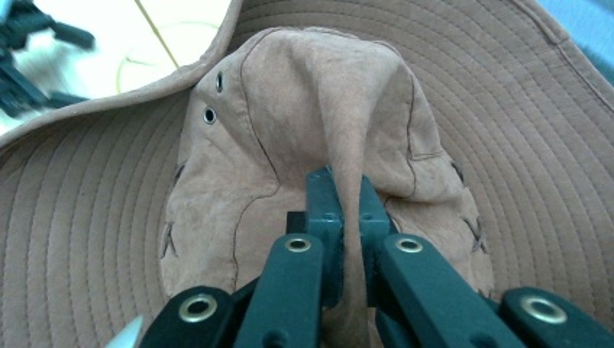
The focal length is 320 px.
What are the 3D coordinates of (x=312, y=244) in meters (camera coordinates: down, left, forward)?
(0.016, -0.001, 0.073)

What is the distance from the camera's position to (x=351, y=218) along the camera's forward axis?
8.4 centimetres

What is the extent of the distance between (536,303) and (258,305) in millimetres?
51

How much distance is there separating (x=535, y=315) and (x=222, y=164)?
0.141 metres

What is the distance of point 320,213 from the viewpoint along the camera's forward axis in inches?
3.34

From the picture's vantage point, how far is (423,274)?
0.062m

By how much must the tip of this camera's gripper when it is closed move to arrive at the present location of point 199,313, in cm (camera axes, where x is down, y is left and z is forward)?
(1.9, 2.8, -5.5)

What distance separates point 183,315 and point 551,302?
6.7 cm

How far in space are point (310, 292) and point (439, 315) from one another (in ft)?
0.074

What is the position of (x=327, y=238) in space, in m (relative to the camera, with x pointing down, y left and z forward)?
(0.017, -0.006, 0.083)

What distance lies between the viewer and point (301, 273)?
0.064 meters

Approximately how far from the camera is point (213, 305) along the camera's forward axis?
59 millimetres

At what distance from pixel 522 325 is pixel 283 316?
0.041m

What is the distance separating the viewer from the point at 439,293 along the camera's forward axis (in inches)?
2.26

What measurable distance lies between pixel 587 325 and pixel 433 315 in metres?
0.025

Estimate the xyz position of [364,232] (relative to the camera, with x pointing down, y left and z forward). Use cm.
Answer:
(1.5, -1.5, 8.2)

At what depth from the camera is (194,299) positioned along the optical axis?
6.0 cm

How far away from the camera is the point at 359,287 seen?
3.17 inches

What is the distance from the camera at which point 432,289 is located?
0.192ft
